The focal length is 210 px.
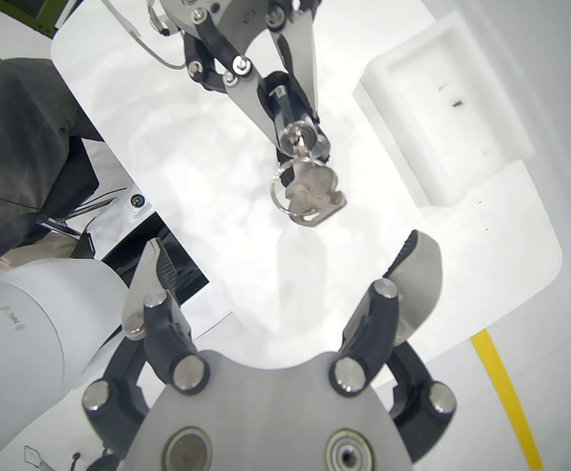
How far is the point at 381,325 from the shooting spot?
0.072 m

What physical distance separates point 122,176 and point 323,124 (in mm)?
1091

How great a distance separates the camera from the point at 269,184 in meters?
0.395

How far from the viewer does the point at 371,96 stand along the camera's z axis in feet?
1.128

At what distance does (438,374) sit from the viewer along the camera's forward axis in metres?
1.094

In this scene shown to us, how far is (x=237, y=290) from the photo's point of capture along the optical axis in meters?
0.435

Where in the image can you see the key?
[312, 192]

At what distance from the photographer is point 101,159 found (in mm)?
1033

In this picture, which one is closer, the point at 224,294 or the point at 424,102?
the point at 424,102

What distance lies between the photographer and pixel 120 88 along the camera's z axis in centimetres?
38.5

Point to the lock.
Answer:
(300, 134)

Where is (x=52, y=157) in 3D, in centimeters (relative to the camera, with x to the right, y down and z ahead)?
(-55.8, -17.6, 48.7)

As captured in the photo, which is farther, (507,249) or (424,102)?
(507,249)

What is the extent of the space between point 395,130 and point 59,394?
0.667 metres

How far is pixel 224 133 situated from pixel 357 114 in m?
0.238

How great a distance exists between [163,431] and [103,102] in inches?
21.72

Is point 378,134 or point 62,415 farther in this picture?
point 62,415

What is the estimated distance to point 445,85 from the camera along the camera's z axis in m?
0.323

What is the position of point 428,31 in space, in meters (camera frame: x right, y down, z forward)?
(0.224, -0.295, 0.287)
